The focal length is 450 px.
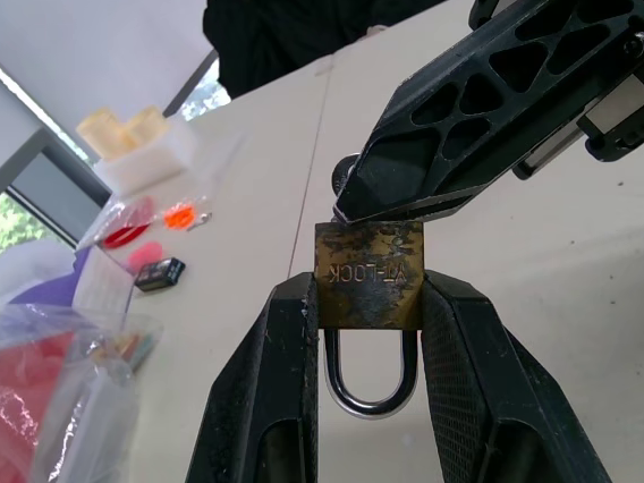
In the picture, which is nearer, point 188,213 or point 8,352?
point 8,352

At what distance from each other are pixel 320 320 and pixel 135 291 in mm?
386

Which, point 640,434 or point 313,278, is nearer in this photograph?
point 313,278

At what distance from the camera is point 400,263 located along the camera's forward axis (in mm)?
95

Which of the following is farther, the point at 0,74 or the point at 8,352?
the point at 0,74

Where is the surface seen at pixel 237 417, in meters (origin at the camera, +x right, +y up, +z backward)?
(-0.012, -0.024, -0.061)

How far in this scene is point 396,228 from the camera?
0.313 ft

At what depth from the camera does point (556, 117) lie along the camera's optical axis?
0.09 m

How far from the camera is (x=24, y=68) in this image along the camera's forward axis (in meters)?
0.87

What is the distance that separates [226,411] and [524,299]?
0.729 feet

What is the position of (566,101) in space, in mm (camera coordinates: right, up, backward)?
(47, 27, -86)

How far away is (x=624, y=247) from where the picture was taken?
0.784ft

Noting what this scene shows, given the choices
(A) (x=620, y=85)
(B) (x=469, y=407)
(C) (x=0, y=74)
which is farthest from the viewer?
(C) (x=0, y=74)

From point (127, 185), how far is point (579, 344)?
1.841 feet

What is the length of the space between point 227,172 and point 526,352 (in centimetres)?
51.2

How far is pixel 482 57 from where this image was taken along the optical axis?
3.36 inches

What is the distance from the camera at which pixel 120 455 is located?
28.3 cm

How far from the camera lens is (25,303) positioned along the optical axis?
0.34m

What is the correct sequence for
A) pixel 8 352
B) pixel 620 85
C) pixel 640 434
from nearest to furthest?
pixel 620 85
pixel 640 434
pixel 8 352

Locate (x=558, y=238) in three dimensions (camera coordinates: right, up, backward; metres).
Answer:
(0.139, 0.002, -0.262)

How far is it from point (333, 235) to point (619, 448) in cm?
17.0

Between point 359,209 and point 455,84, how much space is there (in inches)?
1.22

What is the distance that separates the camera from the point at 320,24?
89.3 centimetres
